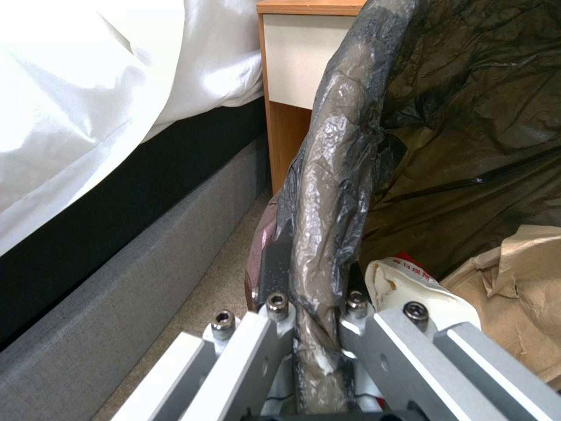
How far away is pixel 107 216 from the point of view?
459 mm

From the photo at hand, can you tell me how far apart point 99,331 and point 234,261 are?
0.311 m

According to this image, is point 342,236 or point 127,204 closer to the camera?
point 342,236

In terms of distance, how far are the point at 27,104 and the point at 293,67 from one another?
451mm

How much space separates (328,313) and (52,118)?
15.07 inches

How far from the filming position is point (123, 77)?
0.374m

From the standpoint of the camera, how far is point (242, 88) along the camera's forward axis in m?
0.618

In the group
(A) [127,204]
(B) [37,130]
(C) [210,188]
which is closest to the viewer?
(B) [37,130]

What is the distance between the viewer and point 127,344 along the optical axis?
532mm

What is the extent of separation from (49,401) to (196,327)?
247 millimetres

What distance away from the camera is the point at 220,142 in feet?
2.101

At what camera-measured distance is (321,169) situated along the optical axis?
0.113 m

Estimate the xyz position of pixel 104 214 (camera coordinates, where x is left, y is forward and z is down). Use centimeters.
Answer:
(28.0, 45.3, 0.2)

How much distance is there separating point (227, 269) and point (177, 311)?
0.131 meters

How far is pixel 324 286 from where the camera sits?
10.6 cm

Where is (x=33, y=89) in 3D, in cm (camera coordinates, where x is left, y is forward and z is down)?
(27.6, 31.7, -10.3)

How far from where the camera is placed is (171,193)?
55.8 centimetres

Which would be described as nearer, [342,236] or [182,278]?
[342,236]

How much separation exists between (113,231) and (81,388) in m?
0.202

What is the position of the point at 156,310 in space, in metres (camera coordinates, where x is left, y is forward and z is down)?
(0.250, 0.580, 0.148)

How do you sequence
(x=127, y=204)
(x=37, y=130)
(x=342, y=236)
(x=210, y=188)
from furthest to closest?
(x=210, y=188), (x=127, y=204), (x=37, y=130), (x=342, y=236)

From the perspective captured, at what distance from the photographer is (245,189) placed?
2.595 feet
